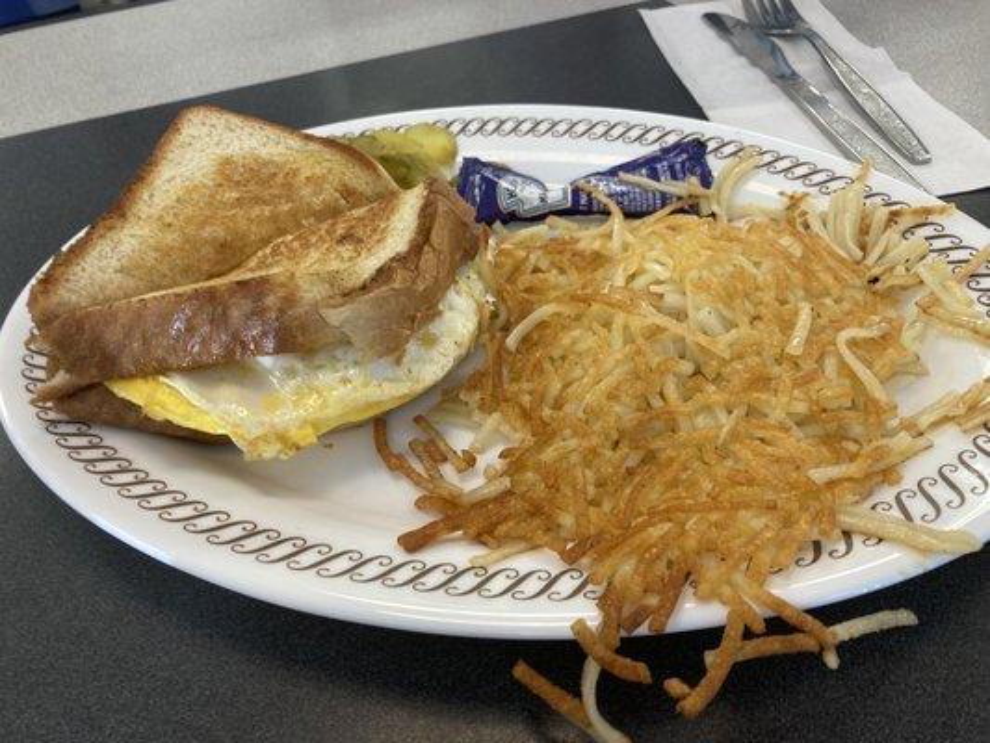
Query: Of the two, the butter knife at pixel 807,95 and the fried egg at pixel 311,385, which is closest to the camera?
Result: the fried egg
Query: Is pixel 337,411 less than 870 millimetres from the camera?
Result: yes
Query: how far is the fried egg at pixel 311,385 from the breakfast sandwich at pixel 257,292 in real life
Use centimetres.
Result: 2.9 centimetres
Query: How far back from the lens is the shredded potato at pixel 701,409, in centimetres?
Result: 38.3 centimetres
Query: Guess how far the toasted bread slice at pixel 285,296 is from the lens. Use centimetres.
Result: 37.7 centimetres
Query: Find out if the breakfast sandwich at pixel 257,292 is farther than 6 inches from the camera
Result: yes
